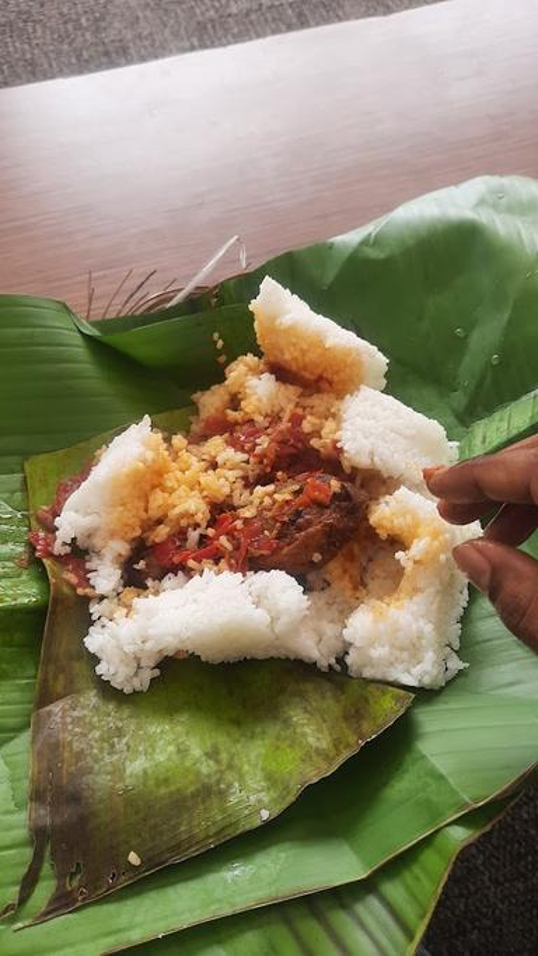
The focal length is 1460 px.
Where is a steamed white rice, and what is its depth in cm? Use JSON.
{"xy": [275, 601], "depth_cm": 52.8}
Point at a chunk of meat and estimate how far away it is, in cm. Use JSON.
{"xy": [310, 525], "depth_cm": 54.0}
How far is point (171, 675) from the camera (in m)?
0.540
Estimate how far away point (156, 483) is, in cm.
55.3
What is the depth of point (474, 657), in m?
0.544
